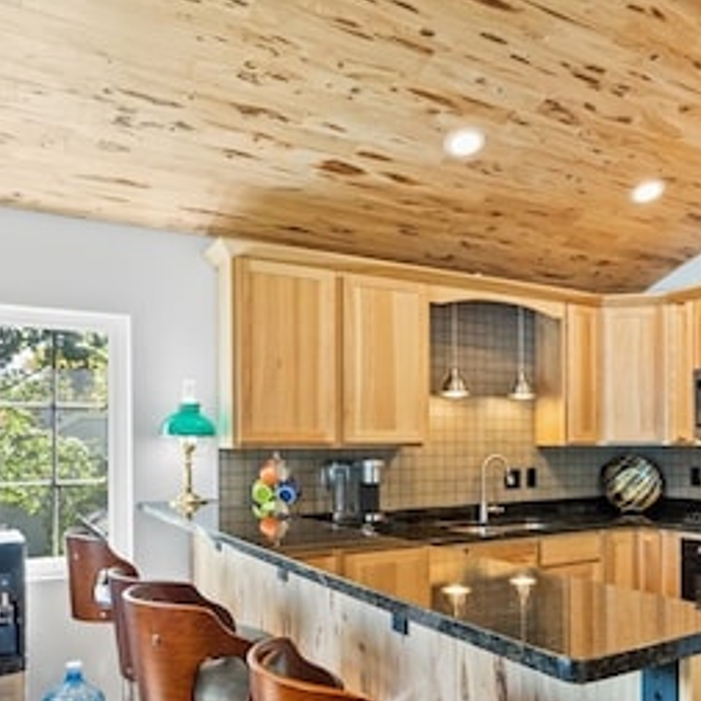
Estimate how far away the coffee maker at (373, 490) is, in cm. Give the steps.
Endpoints: (372, 458), (370, 523)
Real size ≈ 36.1 cm
Apparent size = √((372 − 370)² + (523 − 458)²) = 65 px
Focal length ≈ 760 px
Depth = focal length × real size / apparent size = 760 × 36.1 / 65 = 422.1 cm
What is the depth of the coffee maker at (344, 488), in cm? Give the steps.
Endpoints: (341, 460), (342, 524)
Real size ≈ 34.7 cm
Apparent size = √((342 − 341)² + (524 − 460)²) = 64 px
Depth = focal length × real size / apparent size = 760 × 34.7 / 64 = 412.1 cm
